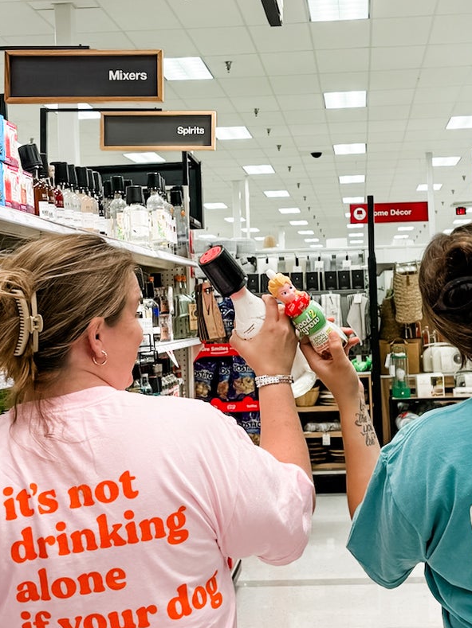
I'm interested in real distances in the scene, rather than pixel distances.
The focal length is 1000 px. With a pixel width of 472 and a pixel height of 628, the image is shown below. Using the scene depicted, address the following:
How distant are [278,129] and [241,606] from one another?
31.6ft

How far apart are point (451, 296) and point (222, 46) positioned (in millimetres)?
9098

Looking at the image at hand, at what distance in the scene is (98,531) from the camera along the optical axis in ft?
4.62

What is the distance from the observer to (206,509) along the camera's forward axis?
145 centimetres

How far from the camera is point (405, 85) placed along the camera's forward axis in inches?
478

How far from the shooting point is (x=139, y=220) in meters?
5.42

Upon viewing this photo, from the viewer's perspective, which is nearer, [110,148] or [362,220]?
[110,148]

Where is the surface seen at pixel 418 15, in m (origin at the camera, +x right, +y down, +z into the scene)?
(1.76, -2.89, 9.37)

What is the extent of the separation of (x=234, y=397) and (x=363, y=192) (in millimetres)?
15012

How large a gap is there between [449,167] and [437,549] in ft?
58.5

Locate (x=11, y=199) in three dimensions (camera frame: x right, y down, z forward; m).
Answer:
(-0.69, -0.36, 3.12)

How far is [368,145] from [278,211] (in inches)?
342

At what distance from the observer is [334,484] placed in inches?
370

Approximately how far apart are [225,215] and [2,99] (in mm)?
20600

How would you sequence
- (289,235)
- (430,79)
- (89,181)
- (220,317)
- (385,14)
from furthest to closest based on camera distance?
1. (289,235)
2. (430,79)
3. (385,14)
4. (220,317)
5. (89,181)

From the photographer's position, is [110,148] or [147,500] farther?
[110,148]

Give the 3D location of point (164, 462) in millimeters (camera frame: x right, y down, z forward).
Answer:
(-99, 207, 1427)

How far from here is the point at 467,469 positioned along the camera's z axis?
5.05 ft

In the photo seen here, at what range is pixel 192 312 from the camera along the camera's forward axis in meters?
6.85

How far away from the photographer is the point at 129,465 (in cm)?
142

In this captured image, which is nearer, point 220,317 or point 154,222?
point 154,222

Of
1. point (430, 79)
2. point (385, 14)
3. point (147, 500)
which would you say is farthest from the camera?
point (430, 79)

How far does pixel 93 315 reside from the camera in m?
1.55
